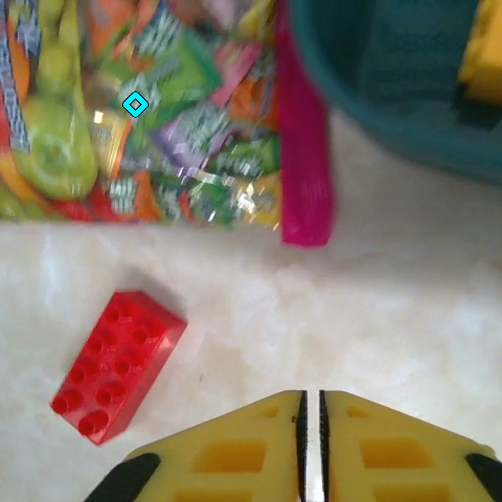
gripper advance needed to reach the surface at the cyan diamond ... 108 millimeters.
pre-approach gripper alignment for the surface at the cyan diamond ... Left: 72 millimeters, up: 55 millimeters.
